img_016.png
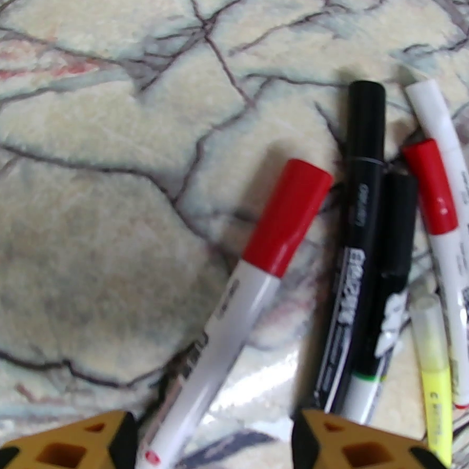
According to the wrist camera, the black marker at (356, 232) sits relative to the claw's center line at 0.04m up.
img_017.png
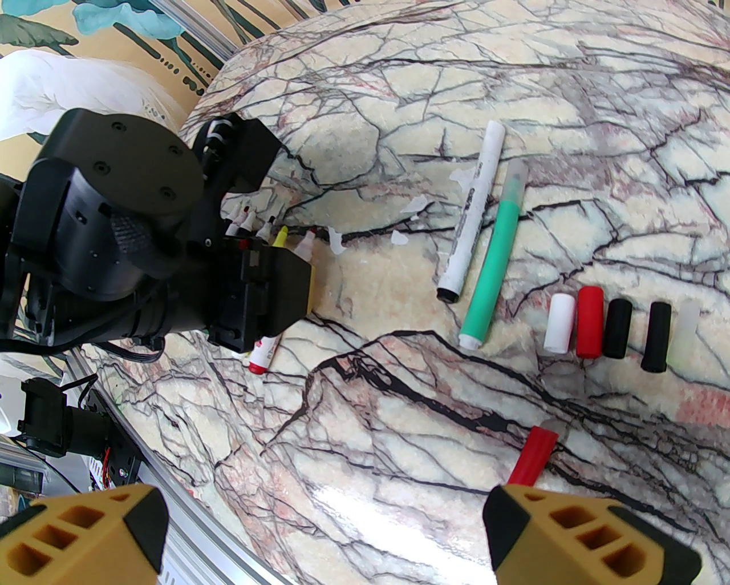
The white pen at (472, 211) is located 0.20m from the end effector's fingertips.
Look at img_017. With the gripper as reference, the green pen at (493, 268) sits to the right.
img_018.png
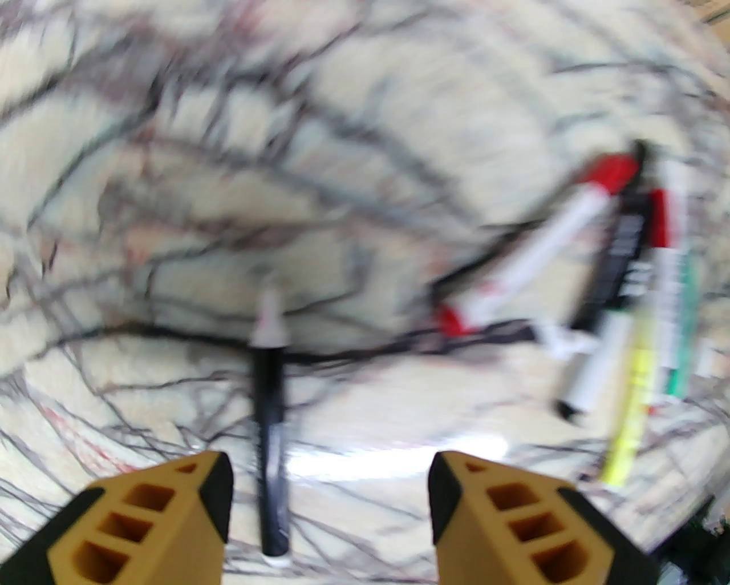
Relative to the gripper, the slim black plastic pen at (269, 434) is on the left.
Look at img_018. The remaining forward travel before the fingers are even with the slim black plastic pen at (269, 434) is 0.04m.
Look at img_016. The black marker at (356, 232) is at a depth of 0.11m.
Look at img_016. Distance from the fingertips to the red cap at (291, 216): 0.07m.
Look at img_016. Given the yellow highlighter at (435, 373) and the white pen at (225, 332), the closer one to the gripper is the white pen.
